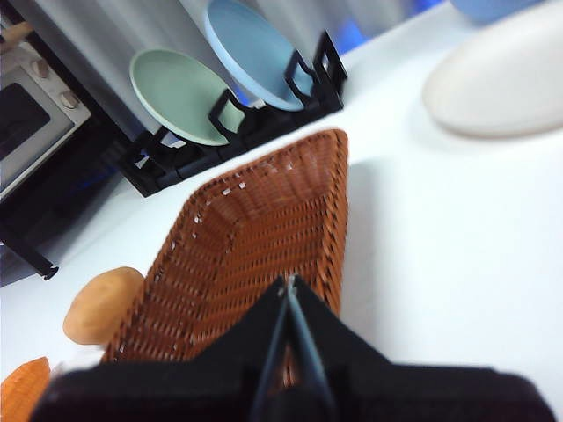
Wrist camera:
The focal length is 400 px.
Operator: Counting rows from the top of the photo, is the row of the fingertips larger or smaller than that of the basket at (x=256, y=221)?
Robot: larger
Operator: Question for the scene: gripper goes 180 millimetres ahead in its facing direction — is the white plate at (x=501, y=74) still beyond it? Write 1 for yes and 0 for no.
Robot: 1
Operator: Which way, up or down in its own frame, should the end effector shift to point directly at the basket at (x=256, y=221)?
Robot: down
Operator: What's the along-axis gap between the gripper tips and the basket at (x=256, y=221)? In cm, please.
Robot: 30.0
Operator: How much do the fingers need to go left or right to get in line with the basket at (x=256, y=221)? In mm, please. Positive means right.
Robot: -36
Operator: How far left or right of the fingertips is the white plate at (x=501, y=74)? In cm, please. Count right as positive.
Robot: 22.1
